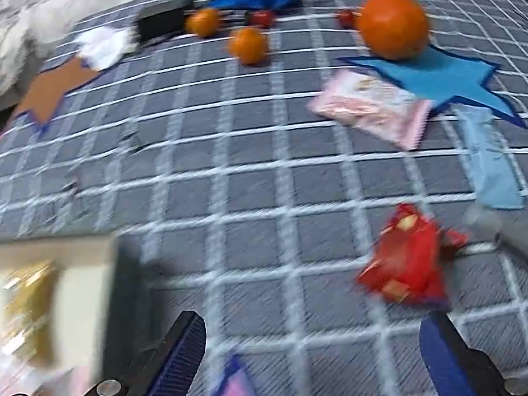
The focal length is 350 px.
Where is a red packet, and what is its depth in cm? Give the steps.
Position in the image: (407, 261)
Opposite edges: (395, 302), (437, 222)
Apparent span = √((437 − 395)² + (302 − 222)²) = 90 px
True span ≈ 4.6 cm
Distance = focal length × true span / apparent span = 350 × 4.6 / 90 = 17.9 cm
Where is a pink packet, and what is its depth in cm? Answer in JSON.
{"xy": [369, 107], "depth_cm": 23.8}
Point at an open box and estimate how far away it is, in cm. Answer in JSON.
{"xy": [29, 250], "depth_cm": 16.9}
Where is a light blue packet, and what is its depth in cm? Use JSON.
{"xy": [492, 161], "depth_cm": 21.4}
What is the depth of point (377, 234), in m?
0.200
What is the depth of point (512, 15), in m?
0.394
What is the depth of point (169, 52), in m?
0.326
